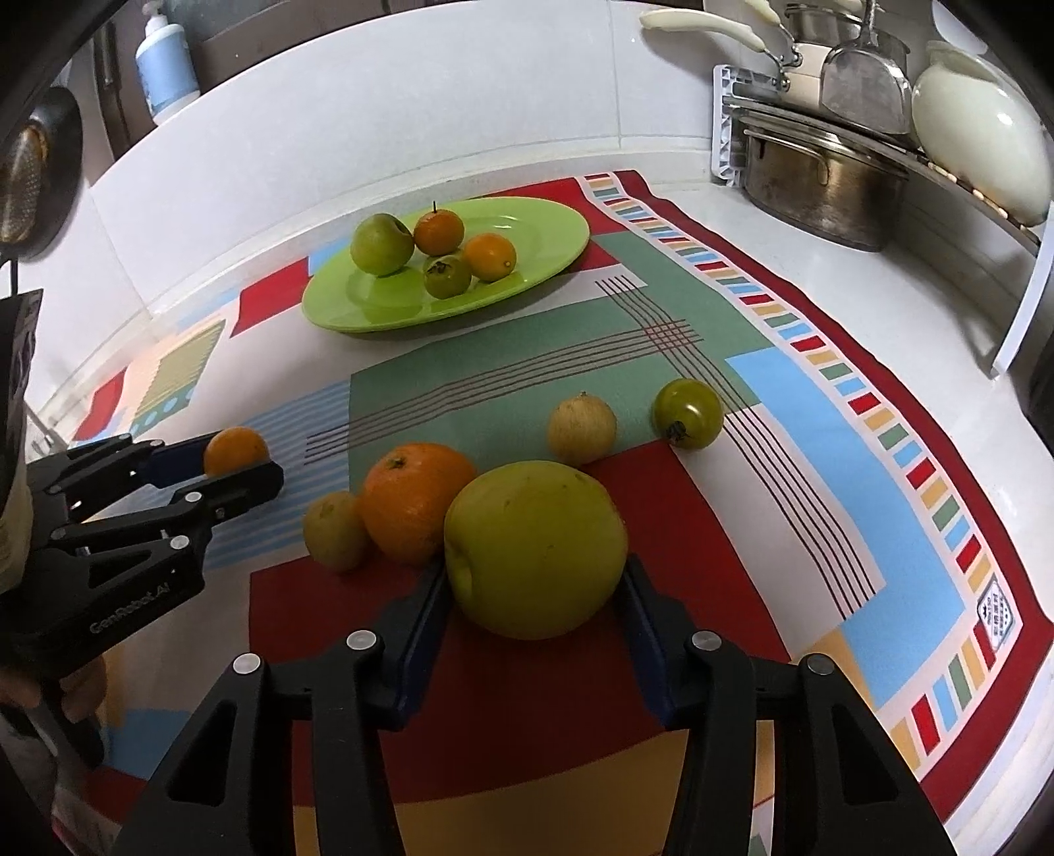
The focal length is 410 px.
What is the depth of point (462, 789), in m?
0.089
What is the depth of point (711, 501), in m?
0.140
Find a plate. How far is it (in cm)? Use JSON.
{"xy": [547, 233], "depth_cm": 27.3}
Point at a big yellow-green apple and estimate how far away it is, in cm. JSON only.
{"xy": [535, 542], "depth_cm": 8.9}
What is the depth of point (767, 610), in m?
0.112
